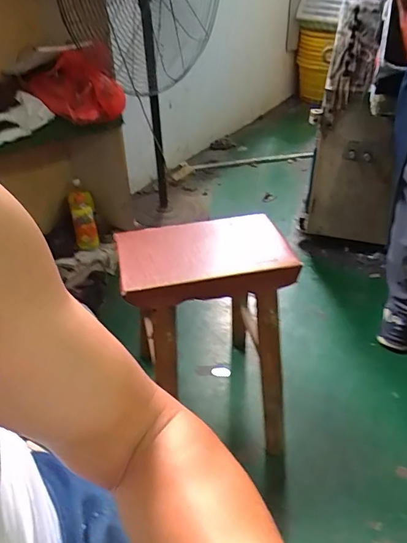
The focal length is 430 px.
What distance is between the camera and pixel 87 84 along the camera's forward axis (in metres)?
1.307

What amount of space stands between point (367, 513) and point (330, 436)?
0.211 metres

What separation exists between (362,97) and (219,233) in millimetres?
856

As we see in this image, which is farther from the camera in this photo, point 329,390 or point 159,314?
point 329,390

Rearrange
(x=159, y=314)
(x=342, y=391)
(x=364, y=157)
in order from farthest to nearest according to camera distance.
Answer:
(x=364, y=157)
(x=342, y=391)
(x=159, y=314)

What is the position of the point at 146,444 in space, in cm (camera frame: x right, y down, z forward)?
(-4.2, 12.7, 32.0)

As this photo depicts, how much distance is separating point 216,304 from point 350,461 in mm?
672

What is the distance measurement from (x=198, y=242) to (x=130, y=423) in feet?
2.370

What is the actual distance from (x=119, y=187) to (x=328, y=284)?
0.924 metres

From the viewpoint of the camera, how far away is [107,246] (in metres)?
1.742

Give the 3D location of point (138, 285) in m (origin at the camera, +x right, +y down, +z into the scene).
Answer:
(-0.129, 0.027, 0.857)

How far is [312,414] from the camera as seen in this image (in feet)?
4.067

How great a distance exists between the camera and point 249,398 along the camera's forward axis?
1283mm

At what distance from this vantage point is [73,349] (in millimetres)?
267

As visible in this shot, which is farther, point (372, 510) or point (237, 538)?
point (372, 510)

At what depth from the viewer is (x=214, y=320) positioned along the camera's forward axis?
4.959ft

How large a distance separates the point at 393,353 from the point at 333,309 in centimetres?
26.3

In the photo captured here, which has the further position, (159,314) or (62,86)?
(62,86)

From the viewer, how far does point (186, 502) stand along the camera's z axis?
28.3cm

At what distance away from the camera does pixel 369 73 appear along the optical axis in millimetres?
1445

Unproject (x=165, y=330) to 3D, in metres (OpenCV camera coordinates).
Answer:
(-0.079, 0.123, 0.907)

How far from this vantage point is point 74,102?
4.514 feet

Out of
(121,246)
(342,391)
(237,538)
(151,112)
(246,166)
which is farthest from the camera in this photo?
(246,166)
